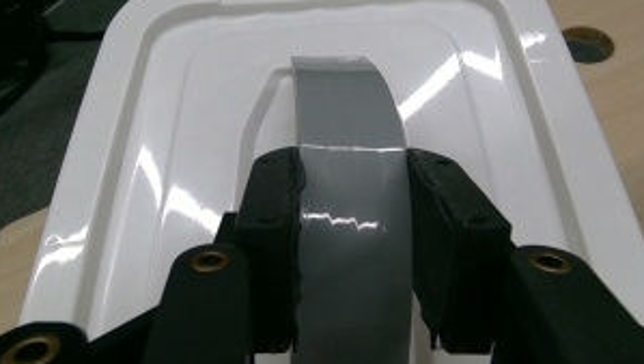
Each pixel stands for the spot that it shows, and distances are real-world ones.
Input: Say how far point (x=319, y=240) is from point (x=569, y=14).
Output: ~465 mm
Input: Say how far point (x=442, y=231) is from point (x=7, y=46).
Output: ~1756 mm
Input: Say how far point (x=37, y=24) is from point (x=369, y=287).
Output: ~1810 mm
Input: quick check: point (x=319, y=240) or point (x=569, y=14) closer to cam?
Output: point (x=319, y=240)
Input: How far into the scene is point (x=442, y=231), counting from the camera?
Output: ~81 mm
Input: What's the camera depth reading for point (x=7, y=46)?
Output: ~1440 mm
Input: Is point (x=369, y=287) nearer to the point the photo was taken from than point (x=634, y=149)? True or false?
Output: true
